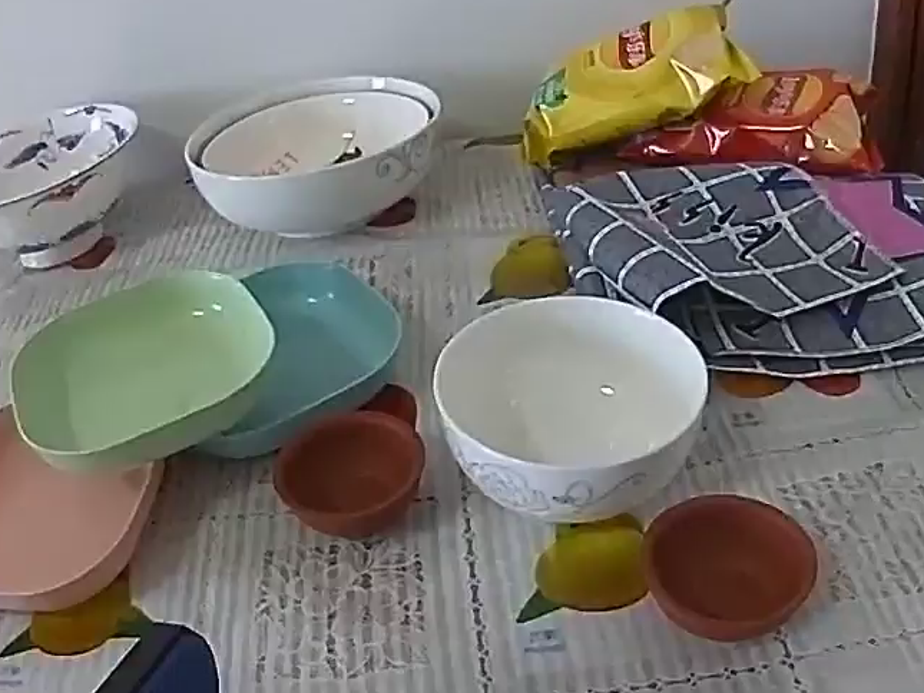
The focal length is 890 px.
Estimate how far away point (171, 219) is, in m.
0.656
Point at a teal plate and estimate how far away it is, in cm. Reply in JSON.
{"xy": [333, 321], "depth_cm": 51.8}
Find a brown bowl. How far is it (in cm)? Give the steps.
Pixel: (731, 567)
Opposite edges: (646, 567), (817, 567)
Apparent span = 817 - 646 = 171 px
Physical span ~ 7.0 cm
Distance from the camera = focal length * physical span / apparent span = 890 * 7.0 / 171 = 36.4 cm
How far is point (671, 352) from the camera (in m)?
0.422
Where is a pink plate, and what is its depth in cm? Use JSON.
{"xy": [6, 529], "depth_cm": 38.6}
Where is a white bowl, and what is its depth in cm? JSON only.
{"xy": [572, 405], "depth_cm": 43.8}
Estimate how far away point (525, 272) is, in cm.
57.2
